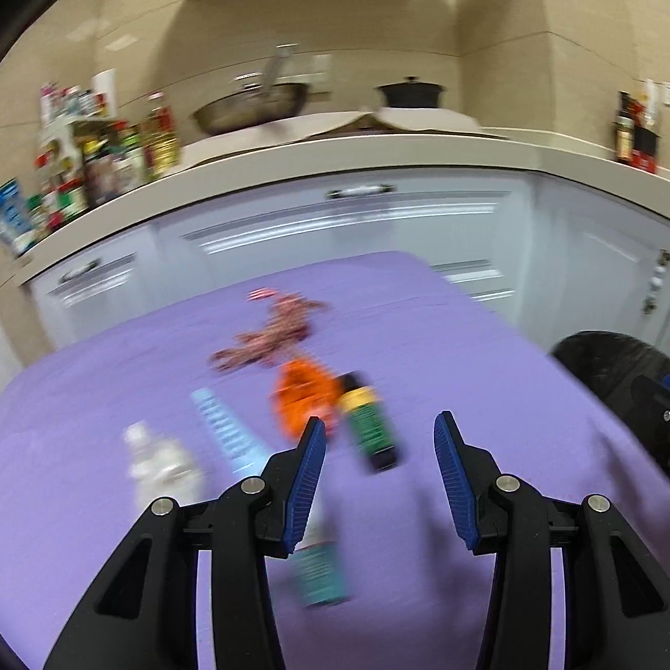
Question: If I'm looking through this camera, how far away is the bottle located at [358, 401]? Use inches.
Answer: 7.7 in

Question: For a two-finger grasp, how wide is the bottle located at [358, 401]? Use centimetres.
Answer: 2.0 cm

